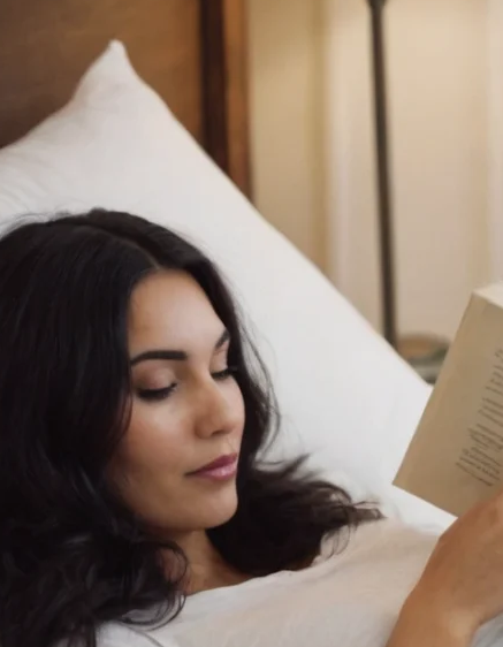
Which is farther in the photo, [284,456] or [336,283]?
[336,283]

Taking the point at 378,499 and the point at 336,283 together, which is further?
the point at 336,283

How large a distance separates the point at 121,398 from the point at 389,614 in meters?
0.27

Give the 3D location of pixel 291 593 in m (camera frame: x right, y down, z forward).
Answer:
(0.03, 0.22, 1.25)

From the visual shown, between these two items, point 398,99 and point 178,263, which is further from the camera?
point 398,99

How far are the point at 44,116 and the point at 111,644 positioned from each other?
777 mm

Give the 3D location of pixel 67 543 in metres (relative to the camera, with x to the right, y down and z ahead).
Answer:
(-0.14, 0.17, 1.20)

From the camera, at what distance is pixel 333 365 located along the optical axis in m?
1.60

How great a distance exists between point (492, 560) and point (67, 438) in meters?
0.35

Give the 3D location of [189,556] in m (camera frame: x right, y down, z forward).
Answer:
(-0.05, 0.20, 1.31)

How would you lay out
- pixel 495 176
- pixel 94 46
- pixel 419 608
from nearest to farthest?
pixel 419 608, pixel 94 46, pixel 495 176

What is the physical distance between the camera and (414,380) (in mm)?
1696

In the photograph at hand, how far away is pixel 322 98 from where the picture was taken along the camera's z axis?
2.51 meters

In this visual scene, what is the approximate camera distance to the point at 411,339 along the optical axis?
2.47 m

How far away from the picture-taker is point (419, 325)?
2.57m

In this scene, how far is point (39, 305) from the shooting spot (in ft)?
4.00

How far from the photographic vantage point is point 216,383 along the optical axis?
4.11ft

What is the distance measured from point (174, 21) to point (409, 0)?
1.51ft

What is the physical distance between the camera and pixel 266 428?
4.73 ft

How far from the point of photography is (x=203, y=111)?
89.3 inches

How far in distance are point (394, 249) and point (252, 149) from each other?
1.08 ft

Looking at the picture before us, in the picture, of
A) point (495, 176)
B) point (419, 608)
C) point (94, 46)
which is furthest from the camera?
point (495, 176)

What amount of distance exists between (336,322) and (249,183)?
30.0 inches
